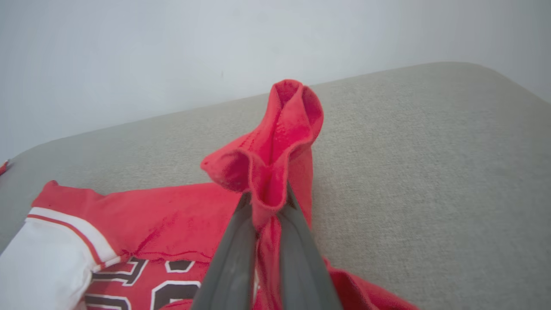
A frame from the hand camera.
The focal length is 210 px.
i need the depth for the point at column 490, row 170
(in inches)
Looks like 6.7 in.
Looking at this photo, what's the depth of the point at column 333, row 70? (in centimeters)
The depth is 47.3 cm.
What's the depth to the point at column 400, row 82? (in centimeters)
I'd say 29.4 cm.
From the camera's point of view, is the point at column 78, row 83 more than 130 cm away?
No
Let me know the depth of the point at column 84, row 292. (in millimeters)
About 161 mm.
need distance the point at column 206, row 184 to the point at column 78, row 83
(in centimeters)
Looks like 60.0 cm.
